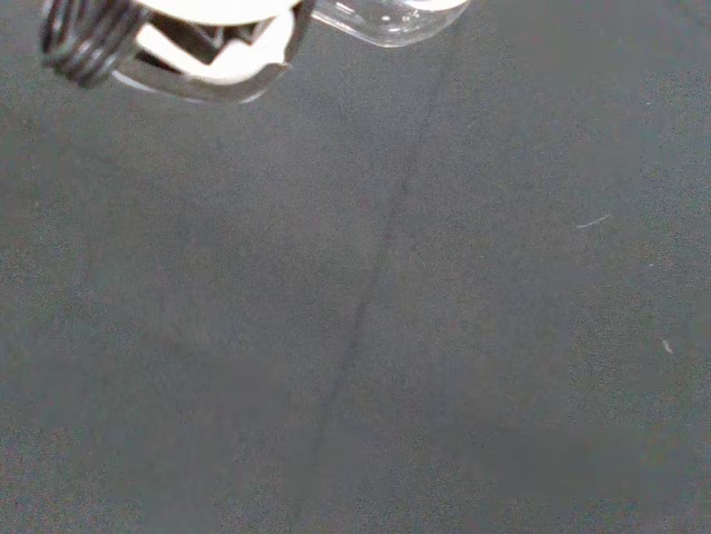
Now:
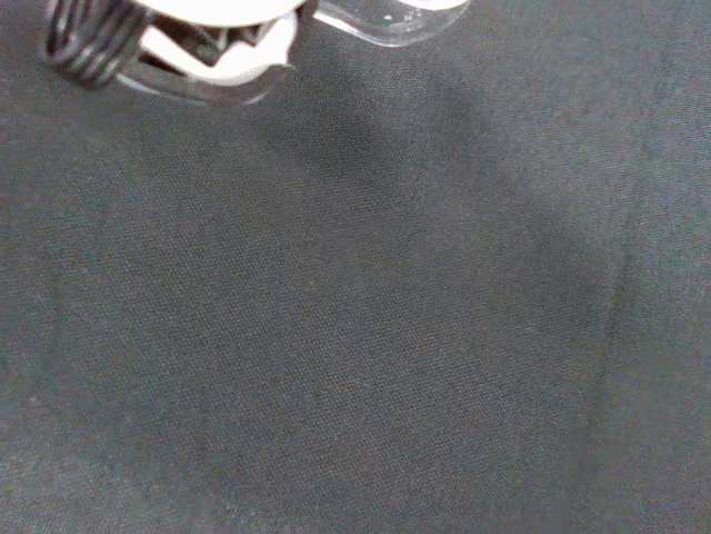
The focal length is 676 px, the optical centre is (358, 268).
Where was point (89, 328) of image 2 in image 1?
[105, 262]
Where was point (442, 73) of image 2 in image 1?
[294, 139]
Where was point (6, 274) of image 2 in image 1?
[63, 233]
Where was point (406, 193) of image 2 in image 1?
[270, 203]
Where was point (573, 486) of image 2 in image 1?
[348, 355]
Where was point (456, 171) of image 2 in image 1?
[298, 193]
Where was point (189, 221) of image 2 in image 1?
[155, 212]
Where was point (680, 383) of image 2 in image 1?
[410, 309]
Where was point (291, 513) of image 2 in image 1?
[204, 356]
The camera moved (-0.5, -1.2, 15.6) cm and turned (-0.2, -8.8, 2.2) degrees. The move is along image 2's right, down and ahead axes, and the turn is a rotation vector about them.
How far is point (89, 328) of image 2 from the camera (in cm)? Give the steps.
In image 1: (105, 262)
Lens distortion: small
Without the rotation = (105, 262) rotated by (0.2, 8.8, -2.2) degrees = (218, 267)
Shift in x = 218 - 89 = 129 px
Pixels from centre = 218 - 358 = -140 px
Depth = (focal length * move right - pixels from centre * move ahead) / shift = (676 * (-0.5) - (-140) * 15.6) / 129 = (-338 - (-2184)) / 129 = 1846 / 129 = 14.3 cm
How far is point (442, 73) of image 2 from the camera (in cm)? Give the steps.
In image 1: (294, 139)
Lens distortion: small
Without the rotation = (294, 139) rotated by (0.2, 8.8, -2.2) degrees = (393, 138)
Shift in y = 138 - 73 = 65 px
Pixels from centre = 138 - 268 = -130 px
Depth = (focal length * move down - pixels from centre * move ahead) / shift = (676 * (-1.2) - (-130) * 15.6) / 65 = (-811.2 - (-2028)) / 65 = 1216.8 / 65 = 18.7 cm
